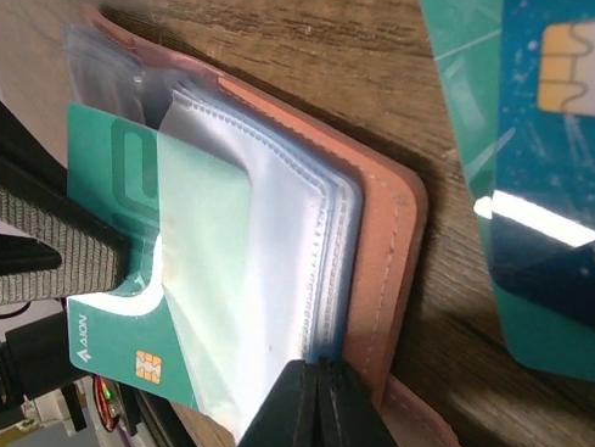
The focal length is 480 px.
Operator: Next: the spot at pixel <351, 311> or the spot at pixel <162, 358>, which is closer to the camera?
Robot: The spot at pixel <351, 311>.
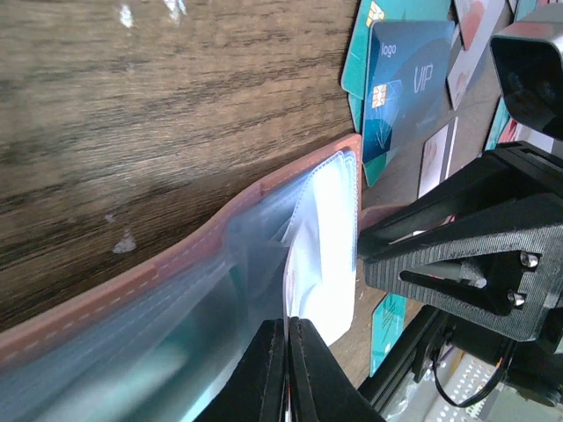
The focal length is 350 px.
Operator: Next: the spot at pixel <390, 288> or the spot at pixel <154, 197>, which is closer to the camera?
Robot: The spot at pixel <154, 197>.
